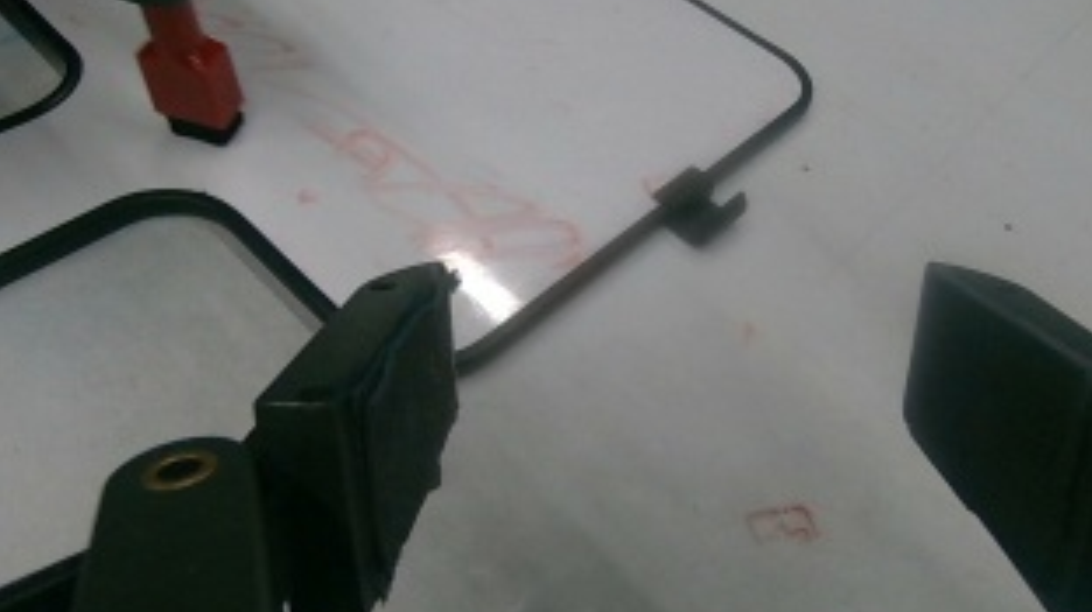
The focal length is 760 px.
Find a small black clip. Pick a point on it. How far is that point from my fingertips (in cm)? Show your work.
Where the fingertips would meet: at (681, 337), depth ≈ 11.2 cm
Small black clip: at (698, 215), depth ≈ 19.3 cm
Ahead = object depth − fingertip depth = 19.3 − 11.2 = 8.1 cm
Right of the fingertips ≈ 1.1 cm
Down from the fingertips ≈ -2.6 cm
Straight-line distance = √(ahead² + right² + down²) = √(8.1² + 1.1² + (-2.6)²) = 8.6 cm
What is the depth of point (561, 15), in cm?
23.7
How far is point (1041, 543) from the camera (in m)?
0.078
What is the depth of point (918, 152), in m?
0.229
